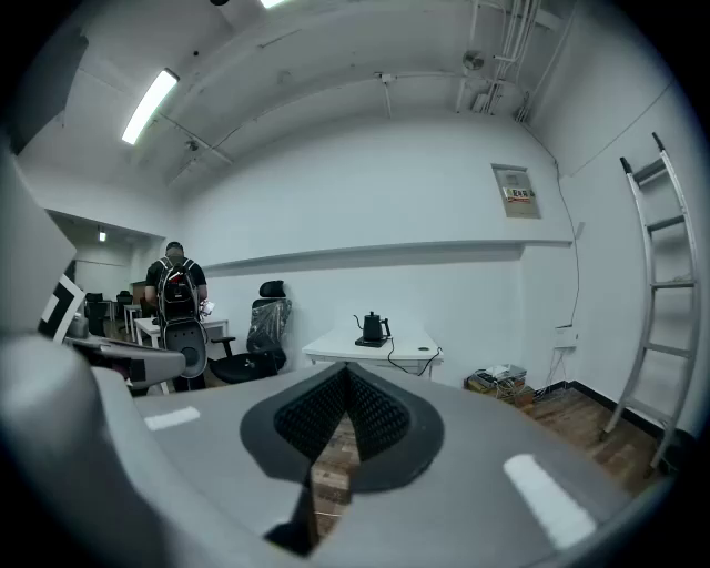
> how far away is the surface at <405, 138> from the camera in this shot
I need it in m. Number only.
1.33
> Give a pixel on a kettle, and its distance along the optical axis in m.
<374, 327>, 1.08 meters
